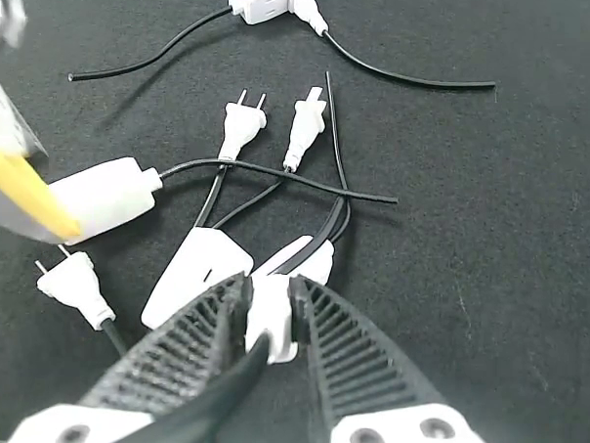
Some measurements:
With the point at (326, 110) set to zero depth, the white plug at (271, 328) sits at -150 millimeters.
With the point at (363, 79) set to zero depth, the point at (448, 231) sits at -53 millimeters.
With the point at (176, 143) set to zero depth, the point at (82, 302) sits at -59 millimeters.
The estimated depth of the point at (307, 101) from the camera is 257 millimeters.
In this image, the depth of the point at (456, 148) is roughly 252 millimeters.
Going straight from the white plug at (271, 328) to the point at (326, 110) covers 180 millimeters.
